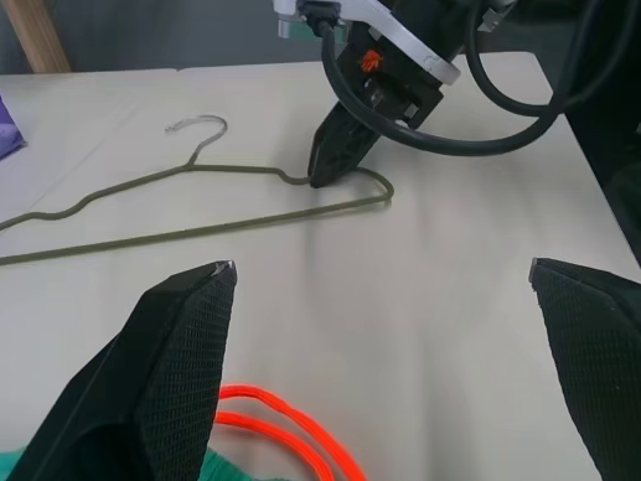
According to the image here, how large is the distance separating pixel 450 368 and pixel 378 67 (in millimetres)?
174

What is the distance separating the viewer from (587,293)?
79 millimetres

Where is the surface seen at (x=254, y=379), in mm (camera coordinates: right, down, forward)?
(-27, 57, 202)

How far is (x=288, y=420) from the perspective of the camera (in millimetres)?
186

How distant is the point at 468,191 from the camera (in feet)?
0.950

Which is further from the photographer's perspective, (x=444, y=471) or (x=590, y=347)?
(x=444, y=471)

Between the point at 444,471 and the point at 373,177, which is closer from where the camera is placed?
the point at 444,471

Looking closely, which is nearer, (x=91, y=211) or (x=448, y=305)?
(x=448, y=305)

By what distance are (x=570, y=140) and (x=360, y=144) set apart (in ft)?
0.487

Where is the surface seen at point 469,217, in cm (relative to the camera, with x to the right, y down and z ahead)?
(8.4, -1.3, 27.1)

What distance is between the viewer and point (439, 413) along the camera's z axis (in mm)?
181

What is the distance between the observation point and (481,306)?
0.219 meters

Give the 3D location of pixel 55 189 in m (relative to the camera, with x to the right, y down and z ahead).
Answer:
(-0.193, -0.038, 0.361)

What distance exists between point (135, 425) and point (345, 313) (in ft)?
0.556

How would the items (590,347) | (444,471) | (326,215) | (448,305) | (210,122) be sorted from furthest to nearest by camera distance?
(210,122), (326,215), (448,305), (444,471), (590,347)

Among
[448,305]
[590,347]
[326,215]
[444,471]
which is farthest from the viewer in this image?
[326,215]

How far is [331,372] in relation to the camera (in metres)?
0.201

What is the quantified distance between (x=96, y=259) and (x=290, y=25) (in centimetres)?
17.0

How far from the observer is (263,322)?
22.7cm

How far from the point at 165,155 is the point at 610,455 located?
36.0 cm

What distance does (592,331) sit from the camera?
0.075 m

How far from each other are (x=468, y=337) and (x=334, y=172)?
14.4 cm

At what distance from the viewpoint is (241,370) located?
0.206m
